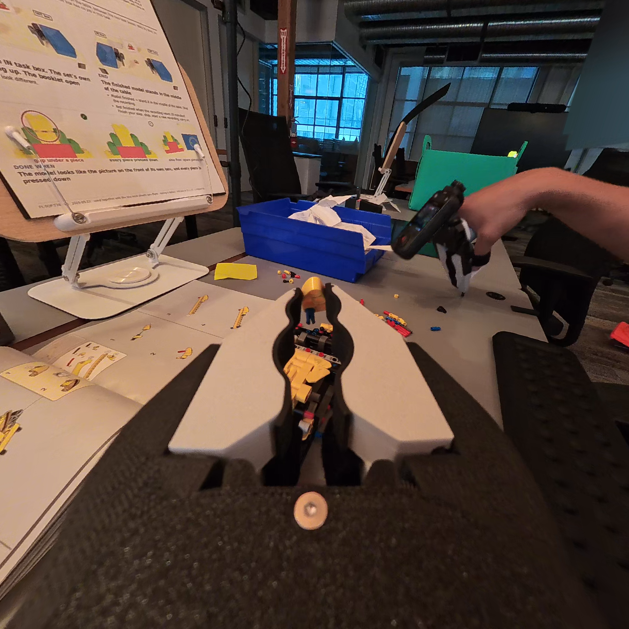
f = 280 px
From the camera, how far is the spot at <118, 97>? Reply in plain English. Relative to the camera, the spot at <118, 97> sits at a depth of 0.367m.
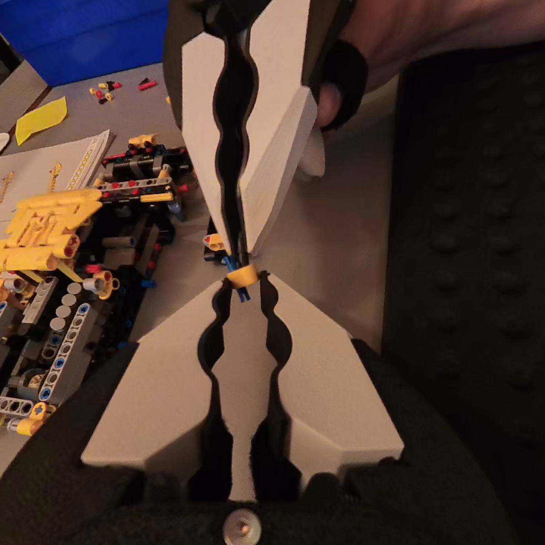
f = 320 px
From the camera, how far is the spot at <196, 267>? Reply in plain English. Relative to the camera, the spot at <196, 267> sits at a depth of 0.226m.
